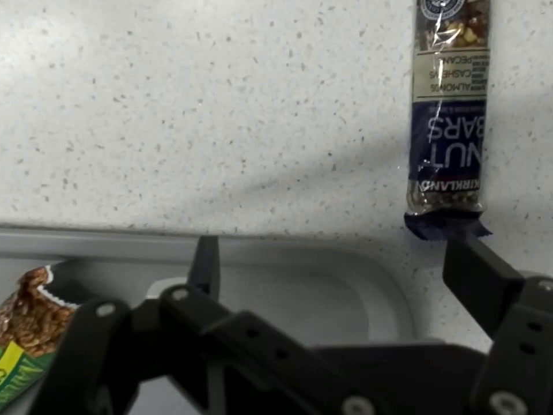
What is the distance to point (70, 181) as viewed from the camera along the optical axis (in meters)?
0.21

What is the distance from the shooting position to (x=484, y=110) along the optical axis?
211mm

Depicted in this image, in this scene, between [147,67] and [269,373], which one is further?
[147,67]

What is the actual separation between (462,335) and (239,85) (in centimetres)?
19.4

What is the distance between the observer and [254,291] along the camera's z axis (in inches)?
9.27

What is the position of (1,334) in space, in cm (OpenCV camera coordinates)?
(-13.5, 6.2, 19.9)

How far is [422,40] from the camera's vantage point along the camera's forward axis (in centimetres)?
20.4

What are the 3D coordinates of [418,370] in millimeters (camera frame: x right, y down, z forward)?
(29, 33, 89)

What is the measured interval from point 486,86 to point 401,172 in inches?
2.22

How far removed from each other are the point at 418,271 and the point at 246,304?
9.9cm

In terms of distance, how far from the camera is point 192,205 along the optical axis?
22.3 centimetres

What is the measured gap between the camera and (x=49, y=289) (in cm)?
20.7

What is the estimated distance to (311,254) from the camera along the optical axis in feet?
0.71

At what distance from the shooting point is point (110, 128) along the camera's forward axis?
0.21 metres

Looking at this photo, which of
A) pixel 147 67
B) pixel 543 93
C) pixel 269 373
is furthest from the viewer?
pixel 543 93

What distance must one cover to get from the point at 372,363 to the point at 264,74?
15.8 cm

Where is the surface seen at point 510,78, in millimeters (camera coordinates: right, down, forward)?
(120, -66, 222)

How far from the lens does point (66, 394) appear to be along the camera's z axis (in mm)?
78

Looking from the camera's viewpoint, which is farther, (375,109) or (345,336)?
(345,336)

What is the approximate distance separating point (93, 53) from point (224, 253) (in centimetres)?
11.8

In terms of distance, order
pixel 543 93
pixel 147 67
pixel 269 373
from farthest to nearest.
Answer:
pixel 543 93 → pixel 147 67 → pixel 269 373

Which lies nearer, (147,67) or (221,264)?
(147,67)

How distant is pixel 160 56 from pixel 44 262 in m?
0.12
